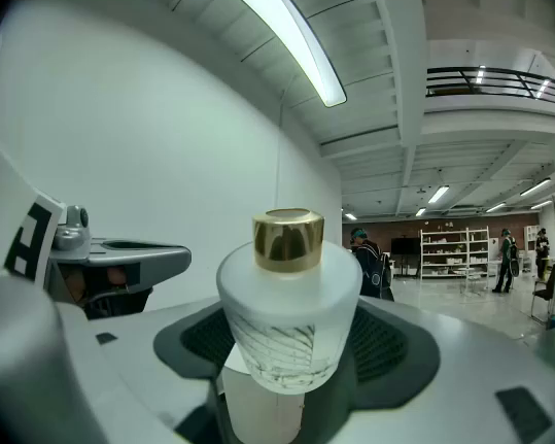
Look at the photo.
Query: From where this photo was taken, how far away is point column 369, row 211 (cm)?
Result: 449.1
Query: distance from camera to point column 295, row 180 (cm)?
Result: 152.4
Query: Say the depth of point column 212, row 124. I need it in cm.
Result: 81.4
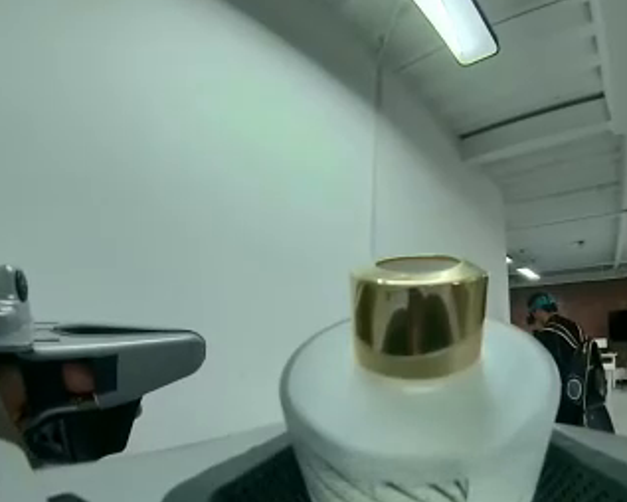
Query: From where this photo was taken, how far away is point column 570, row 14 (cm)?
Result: 88.5
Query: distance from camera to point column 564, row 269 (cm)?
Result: 372.7
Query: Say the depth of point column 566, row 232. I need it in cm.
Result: 311.0
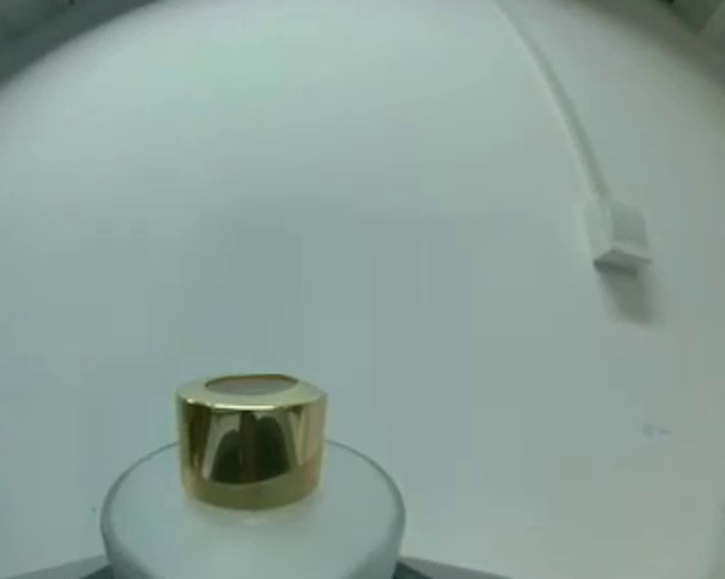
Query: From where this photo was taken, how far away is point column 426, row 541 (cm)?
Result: 32.2
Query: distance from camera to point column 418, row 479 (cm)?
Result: 34.8
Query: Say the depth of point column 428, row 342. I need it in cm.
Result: 40.6
